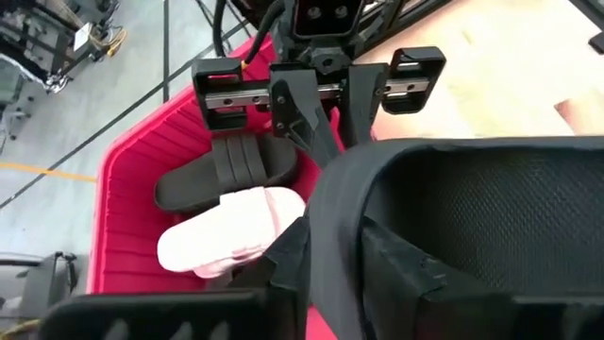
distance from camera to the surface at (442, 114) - 456 mm.
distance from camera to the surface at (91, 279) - 424 mm.
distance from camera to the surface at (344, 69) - 205 mm.
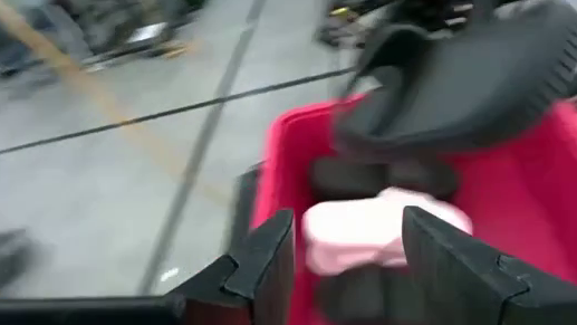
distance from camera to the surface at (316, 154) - 675 mm.
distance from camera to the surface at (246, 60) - 3372 mm.
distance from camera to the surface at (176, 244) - 2094 mm.
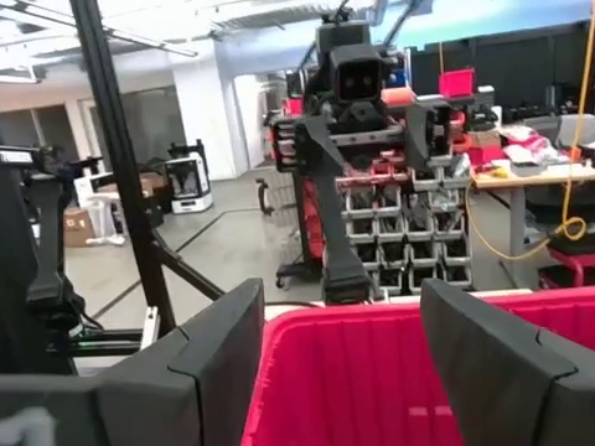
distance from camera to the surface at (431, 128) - 387 mm.
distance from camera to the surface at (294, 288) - 3145 mm.
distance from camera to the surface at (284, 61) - 5249 mm.
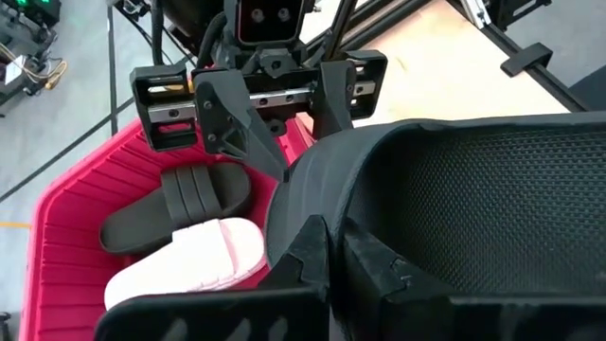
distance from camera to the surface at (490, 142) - 152 mm.
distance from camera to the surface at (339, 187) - 93 mm.
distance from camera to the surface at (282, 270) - 68 mm.
